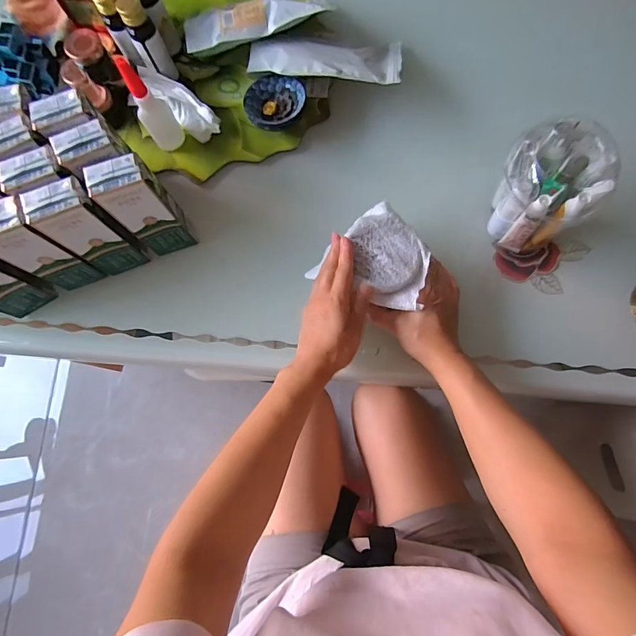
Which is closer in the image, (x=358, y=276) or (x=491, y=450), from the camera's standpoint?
(x=491, y=450)

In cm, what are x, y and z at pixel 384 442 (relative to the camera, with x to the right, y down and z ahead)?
(9.0, 16.6, 50.1)

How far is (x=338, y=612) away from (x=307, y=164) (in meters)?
0.548

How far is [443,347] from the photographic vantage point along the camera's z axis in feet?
1.338

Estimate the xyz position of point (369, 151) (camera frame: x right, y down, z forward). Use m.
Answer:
(0.084, -0.257, 0.628)

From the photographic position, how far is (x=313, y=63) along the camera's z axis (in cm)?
51.8

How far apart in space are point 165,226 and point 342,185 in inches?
10.98

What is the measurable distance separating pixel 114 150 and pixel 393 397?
0.427 m

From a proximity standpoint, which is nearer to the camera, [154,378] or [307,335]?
[307,335]

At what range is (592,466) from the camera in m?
0.718

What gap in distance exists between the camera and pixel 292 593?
40.9cm

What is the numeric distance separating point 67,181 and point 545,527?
21.19 inches

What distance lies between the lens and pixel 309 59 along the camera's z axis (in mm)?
524

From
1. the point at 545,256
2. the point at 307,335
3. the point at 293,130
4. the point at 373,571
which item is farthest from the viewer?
the point at 293,130

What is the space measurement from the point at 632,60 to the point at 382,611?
0.807 meters

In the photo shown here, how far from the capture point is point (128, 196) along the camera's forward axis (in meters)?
0.430

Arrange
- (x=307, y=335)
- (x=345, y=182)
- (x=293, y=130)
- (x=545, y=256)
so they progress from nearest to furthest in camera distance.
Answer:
(x=307, y=335), (x=545, y=256), (x=293, y=130), (x=345, y=182)

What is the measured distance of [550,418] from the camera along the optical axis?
81.3 centimetres

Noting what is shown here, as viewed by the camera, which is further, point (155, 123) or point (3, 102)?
point (155, 123)

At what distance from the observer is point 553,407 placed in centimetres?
81.2

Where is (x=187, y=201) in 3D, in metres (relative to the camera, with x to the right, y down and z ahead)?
(-0.178, -0.159, 0.575)

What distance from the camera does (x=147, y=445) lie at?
3.038ft

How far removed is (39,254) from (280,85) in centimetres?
35.9
